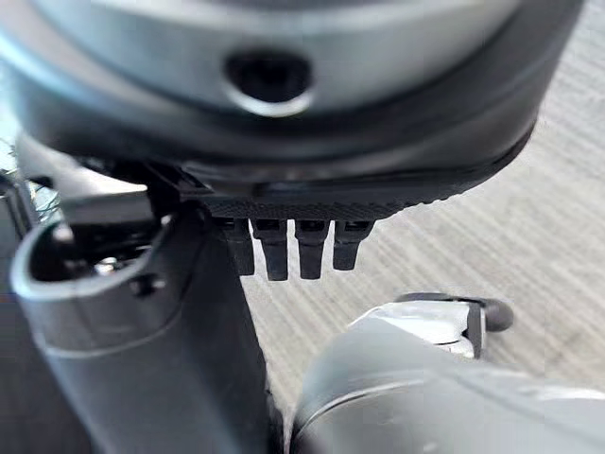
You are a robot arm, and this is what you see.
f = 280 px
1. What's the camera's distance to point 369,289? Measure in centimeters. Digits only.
62.5
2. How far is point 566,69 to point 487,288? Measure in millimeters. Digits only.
500
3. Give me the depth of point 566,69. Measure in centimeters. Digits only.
60.1
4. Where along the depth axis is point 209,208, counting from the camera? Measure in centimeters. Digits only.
6.8
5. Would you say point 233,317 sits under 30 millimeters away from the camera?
nope
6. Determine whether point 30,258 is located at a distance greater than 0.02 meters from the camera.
yep
